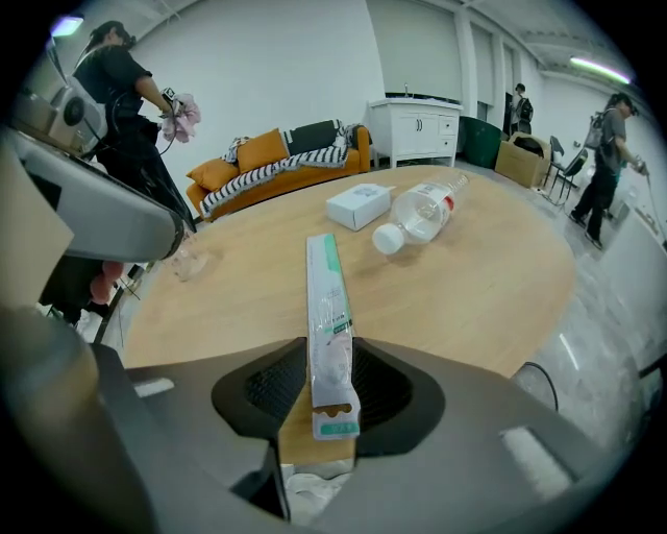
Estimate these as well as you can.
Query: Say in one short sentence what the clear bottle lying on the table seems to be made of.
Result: The bottle seems to be made of transparent plastic.
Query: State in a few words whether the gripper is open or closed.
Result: Closed on a package
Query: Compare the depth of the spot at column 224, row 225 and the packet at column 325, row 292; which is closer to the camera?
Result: The packet at column 325, row 292.
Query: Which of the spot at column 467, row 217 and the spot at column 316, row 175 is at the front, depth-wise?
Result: The spot at column 467, row 217.
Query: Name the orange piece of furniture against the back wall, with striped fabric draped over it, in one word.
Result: Sofa
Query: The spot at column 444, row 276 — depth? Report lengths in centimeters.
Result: 15.4 centimetres.
